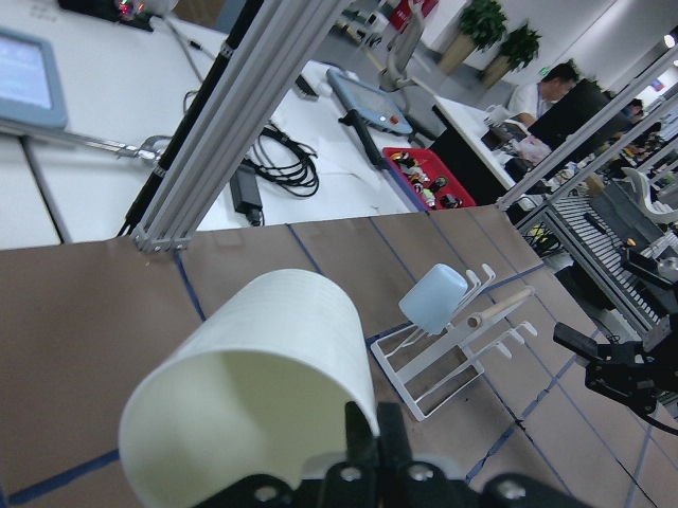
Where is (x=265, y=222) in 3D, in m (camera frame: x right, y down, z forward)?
(-0.142, -0.062, 0.917)

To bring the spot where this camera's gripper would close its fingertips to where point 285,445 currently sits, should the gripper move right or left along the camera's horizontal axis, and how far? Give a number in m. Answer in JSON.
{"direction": "left", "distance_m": 0.034}

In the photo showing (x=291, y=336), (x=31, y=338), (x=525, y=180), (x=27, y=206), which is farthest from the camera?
(x=525, y=180)

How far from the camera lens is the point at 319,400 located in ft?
0.667

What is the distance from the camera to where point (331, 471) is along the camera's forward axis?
11.5 centimetres

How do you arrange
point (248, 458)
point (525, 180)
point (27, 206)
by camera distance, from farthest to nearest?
point (525, 180)
point (27, 206)
point (248, 458)

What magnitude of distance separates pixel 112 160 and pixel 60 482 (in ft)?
1.706

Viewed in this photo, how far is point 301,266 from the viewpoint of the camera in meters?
0.772

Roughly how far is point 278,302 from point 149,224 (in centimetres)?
45.4

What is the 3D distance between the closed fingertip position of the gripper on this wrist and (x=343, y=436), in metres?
0.035

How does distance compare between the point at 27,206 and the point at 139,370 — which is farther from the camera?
the point at 27,206

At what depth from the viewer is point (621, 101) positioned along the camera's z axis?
4.203 feet

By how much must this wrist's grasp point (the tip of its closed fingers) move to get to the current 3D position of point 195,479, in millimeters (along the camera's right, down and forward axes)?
(-62, 19, 7)

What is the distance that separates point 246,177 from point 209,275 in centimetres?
32.8

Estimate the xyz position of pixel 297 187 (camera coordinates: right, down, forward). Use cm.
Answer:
(-9.5, -14.7, 105.4)

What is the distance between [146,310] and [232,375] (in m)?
0.390

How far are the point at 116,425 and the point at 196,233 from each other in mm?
287

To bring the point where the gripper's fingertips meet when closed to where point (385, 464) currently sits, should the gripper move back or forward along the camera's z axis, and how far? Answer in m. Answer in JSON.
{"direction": "back", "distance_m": 0.034}

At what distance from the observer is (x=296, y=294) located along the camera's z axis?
0.612ft

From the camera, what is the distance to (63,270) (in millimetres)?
521

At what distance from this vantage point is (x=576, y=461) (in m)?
0.896

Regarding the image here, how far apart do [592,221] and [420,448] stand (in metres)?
1.873

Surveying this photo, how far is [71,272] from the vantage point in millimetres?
525

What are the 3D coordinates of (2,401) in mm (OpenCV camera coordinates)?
(-288, 124, 415)

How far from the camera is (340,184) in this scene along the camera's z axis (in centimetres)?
118.5

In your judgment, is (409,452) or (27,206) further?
(27,206)

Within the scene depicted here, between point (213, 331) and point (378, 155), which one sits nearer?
point (213, 331)
